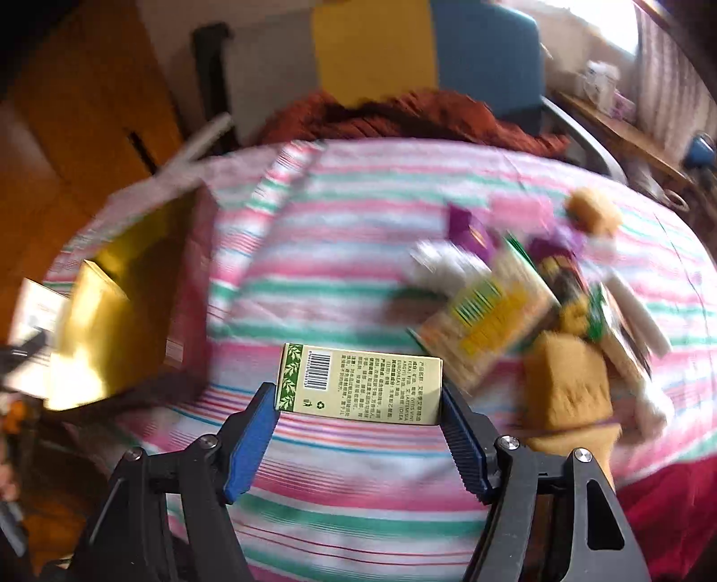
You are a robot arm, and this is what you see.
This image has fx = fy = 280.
### I want to know how far the barcode seen at 318,371 is from the rust-coloured cloth seen at 403,117. Round it.
approximately 51 centimetres

### Distance of the rust-coloured cloth seen at 403,117 from the lens? Round it.
approximately 42 centimetres

### In this picture, how far from the camera is the barcode seen at 318,371? Round it.
approximately 11 centimetres

### How far is the tan sponge-like block seen at 569,384 beyond pixel 358,401 as seen from the camera? Round it.
approximately 3 centimetres

